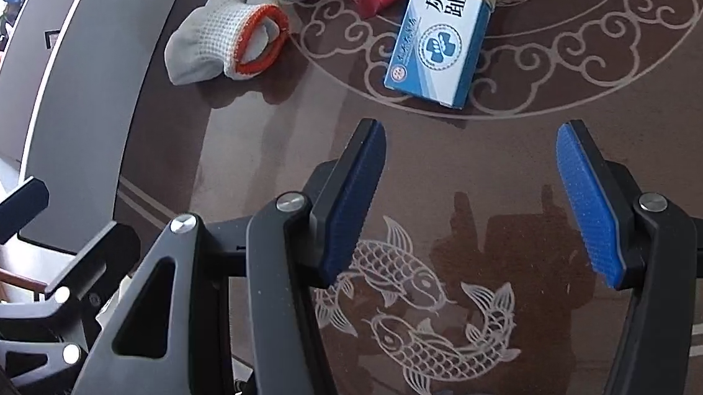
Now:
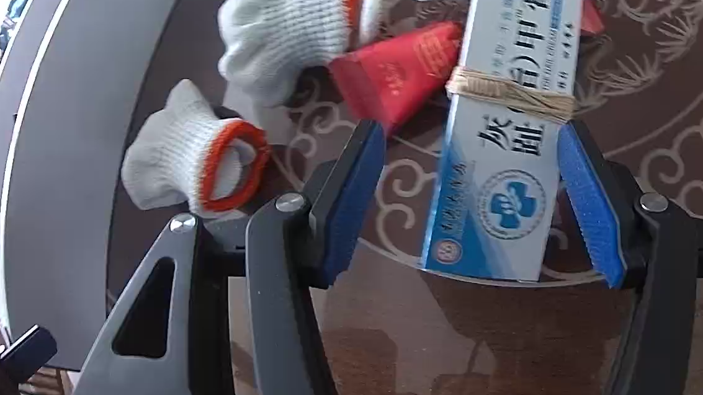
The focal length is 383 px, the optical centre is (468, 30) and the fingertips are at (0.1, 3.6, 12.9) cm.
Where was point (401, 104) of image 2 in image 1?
out of view
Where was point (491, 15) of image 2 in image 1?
out of view
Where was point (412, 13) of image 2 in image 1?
out of view
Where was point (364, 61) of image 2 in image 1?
out of view
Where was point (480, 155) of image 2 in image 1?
[425, 14]
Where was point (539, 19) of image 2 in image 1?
out of view
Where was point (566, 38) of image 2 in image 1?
out of view
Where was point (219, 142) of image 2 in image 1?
[252, 20]
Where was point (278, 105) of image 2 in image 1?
[298, 1]
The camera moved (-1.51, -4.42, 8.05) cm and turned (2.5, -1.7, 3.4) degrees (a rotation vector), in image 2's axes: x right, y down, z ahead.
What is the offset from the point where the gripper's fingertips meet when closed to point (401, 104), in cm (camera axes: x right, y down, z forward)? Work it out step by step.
Same point in image 1: out of view, so can't triangulate
Estimated depth: about 16.7 cm
Right of the camera = (x - centre x) * depth / focal length = (401 - 468) * 16.7 / 383 = -2.9 cm
Down from the camera = (y - centre y) * depth / focal length = (104 - 30) * 16.7 / 383 = 3.2 cm
Offset = (right, down, depth) - fingertips = (-2.9, 3.2, 16.7) - (0.1, 3.6, 12.9) = (-3.0, -0.4, 3.8) cm
Would the fingertips close on that exact spot? no
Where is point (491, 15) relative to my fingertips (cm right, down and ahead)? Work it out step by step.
Same point in image 1: out of view, so can't triangulate
Estimated depth: about 13.7 cm
Right of the camera = (x - centre x) * depth / focal length = (491 - 468) * 13.7 / 383 = 0.8 cm
Down from the camera = (y - centre y) * depth / focal length = (15 - 30) * 13.7 / 383 = -0.5 cm
Offset = (right, down, depth) - fingertips = (0.8, -0.5, 13.7) - (0.1, 3.6, 12.9) = (0.7, -4.1, 0.8) cm
Would the fingertips close on that exact spot? no
